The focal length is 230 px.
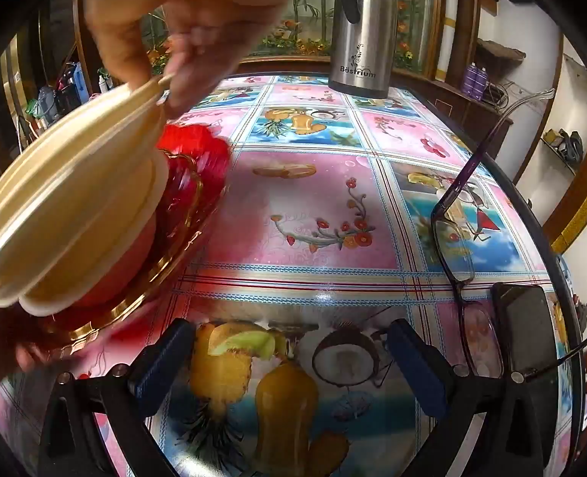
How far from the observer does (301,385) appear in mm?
94

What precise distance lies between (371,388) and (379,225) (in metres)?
0.11

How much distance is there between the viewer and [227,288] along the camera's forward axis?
0.13 metres

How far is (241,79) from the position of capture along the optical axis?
452mm

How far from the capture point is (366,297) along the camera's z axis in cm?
12.4

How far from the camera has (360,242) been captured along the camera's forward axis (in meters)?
0.15

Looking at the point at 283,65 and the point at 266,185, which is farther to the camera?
the point at 283,65

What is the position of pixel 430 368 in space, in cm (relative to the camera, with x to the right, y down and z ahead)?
(4.8, 4.4, 6.2)

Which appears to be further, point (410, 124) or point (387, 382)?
point (410, 124)

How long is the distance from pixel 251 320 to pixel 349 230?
0.09m

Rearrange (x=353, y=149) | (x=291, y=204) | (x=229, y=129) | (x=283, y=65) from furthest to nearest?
(x=283, y=65), (x=229, y=129), (x=353, y=149), (x=291, y=204)

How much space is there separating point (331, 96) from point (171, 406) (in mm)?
450

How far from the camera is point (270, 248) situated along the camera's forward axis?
0.14m

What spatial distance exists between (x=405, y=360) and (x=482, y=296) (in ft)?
0.31

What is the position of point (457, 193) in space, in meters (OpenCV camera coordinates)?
(0.125, -0.036, 0.144)

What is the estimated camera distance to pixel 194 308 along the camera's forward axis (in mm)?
118

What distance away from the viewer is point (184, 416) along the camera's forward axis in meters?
0.08

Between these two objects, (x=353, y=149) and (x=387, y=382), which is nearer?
(x=387, y=382)

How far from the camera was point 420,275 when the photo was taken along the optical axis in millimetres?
132

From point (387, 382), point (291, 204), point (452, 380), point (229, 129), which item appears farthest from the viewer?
point (229, 129)

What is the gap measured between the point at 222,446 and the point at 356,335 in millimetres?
88

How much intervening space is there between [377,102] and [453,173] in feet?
0.74

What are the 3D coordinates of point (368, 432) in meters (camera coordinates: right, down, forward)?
(0.036, 0.090, 0.077)
